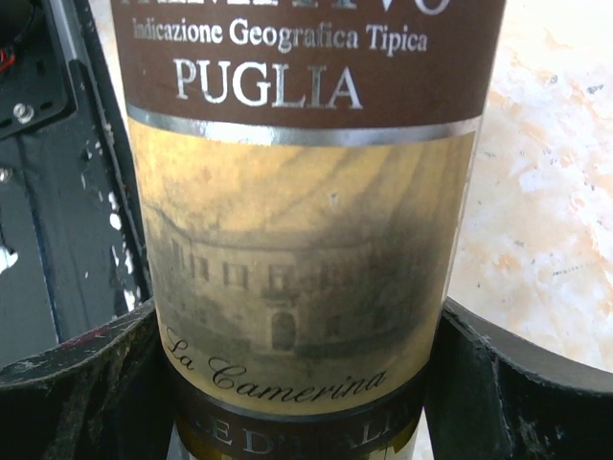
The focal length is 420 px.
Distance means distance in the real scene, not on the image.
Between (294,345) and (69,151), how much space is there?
310 mm

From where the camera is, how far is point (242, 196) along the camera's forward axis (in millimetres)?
67

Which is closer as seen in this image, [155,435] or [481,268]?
[155,435]

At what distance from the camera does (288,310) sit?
0.243 feet

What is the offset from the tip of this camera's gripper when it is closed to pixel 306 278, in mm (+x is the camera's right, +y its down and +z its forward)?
(1, -13, -77)

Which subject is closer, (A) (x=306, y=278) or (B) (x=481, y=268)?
(A) (x=306, y=278)

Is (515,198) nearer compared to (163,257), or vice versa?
(163,257)

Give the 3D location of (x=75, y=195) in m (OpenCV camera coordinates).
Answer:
(-0.170, -0.025, 0.307)

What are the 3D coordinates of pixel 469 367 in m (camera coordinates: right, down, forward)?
(0.036, 0.031, 0.091)

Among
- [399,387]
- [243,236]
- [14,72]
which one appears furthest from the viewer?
[14,72]

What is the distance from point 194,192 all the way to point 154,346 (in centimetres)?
5.0

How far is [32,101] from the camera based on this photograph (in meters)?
0.33

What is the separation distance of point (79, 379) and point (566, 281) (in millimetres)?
261

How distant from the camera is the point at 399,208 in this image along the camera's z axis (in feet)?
0.23

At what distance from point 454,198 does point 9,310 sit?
12.79 inches

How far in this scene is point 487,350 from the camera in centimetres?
8.5

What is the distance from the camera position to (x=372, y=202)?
69 mm

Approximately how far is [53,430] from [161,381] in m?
0.04

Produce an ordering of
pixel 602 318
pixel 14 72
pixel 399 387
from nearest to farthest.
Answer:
pixel 399 387
pixel 602 318
pixel 14 72

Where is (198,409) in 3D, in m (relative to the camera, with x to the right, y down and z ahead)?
(-0.023, 0.039, 0.090)

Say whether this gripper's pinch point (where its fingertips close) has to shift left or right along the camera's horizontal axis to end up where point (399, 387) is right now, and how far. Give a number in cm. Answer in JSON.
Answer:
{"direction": "right", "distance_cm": 2.1}

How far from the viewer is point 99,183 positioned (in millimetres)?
308

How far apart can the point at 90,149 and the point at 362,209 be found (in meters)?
0.31

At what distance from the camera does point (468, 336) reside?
9.3 centimetres

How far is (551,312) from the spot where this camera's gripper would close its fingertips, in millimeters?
175

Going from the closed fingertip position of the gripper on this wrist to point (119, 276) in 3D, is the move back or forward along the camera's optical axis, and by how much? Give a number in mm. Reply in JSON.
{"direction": "forward", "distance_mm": 141}

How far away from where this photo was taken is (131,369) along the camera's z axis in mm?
90
